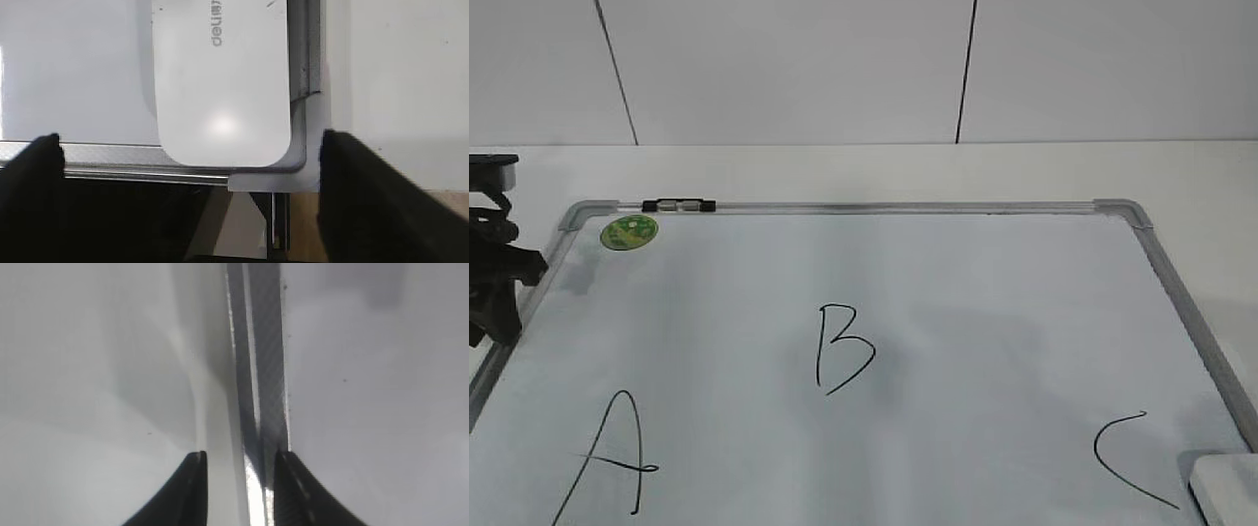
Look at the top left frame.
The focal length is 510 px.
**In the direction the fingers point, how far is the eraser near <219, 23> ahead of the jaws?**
Roughly 0.111 m.

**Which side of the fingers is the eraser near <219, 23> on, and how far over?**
0.015 m right.

